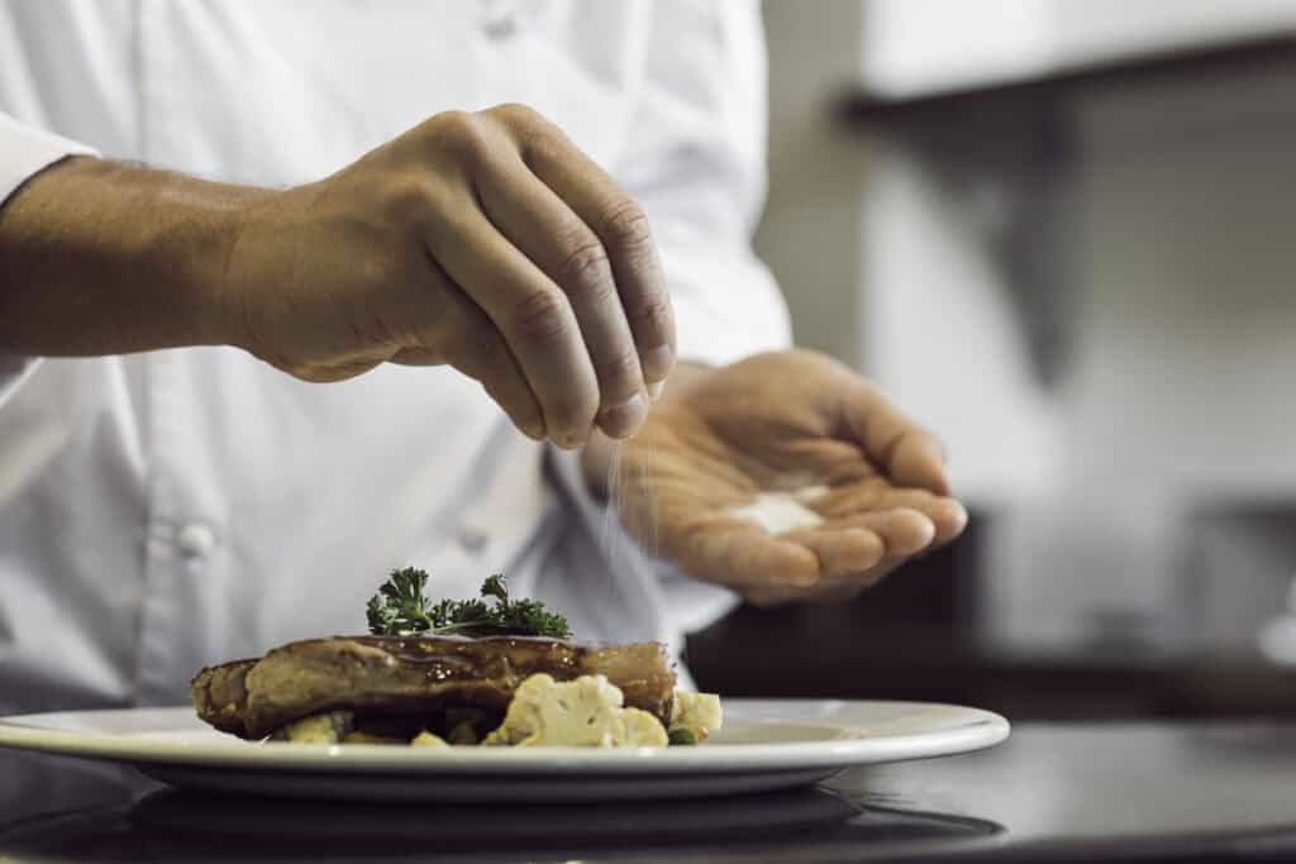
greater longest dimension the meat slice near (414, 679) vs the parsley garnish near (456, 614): the meat slice
